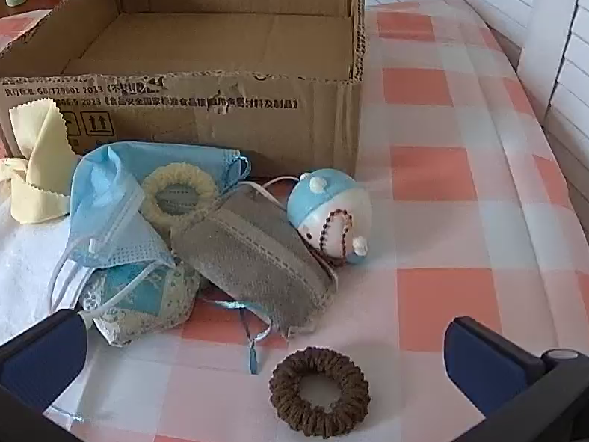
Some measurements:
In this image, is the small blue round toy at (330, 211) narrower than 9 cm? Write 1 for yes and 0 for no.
1
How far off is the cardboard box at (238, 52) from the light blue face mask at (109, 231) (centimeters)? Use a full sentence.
Going straight from the light blue face mask at (109, 231) to the cardboard box at (238, 52) covers 25.8 cm.
